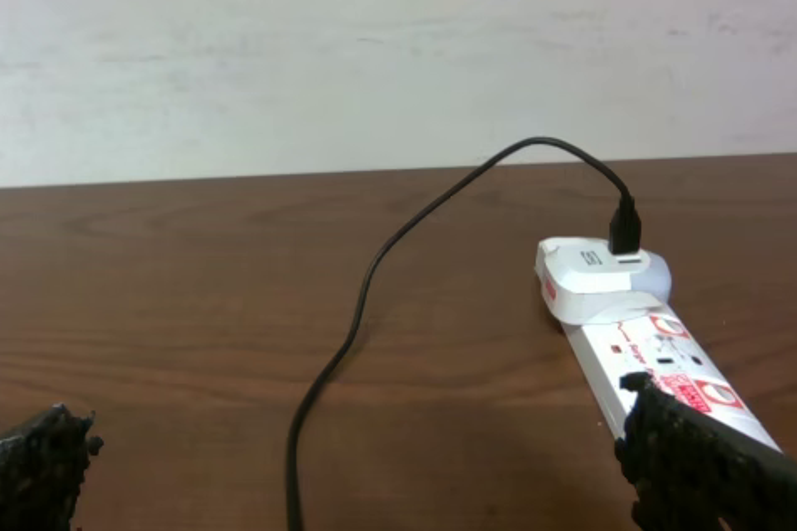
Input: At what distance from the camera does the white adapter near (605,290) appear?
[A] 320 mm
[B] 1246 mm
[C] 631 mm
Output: A
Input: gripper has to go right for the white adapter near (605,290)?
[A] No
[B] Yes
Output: B
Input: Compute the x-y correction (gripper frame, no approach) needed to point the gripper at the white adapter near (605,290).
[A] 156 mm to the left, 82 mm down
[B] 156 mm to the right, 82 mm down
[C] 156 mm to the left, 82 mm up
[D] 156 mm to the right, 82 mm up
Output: B
